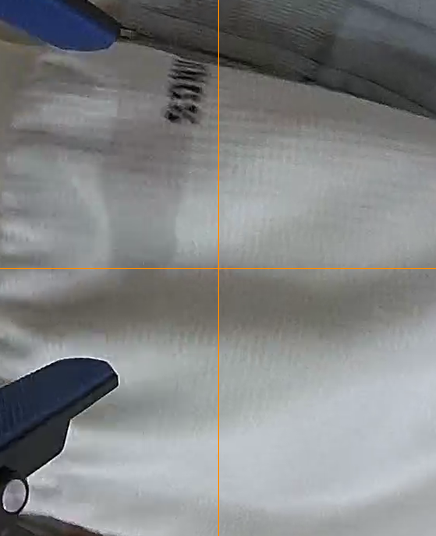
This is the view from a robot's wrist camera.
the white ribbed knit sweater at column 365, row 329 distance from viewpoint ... 0.146m.
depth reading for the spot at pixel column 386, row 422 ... 0.164m.
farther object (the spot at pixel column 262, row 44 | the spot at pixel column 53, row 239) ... The spot at pixel column 262, row 44.
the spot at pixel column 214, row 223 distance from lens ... 0.145m.
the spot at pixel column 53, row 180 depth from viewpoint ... 0.144m.
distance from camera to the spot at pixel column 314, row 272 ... 0.145m.
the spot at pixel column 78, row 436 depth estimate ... 0.174m.
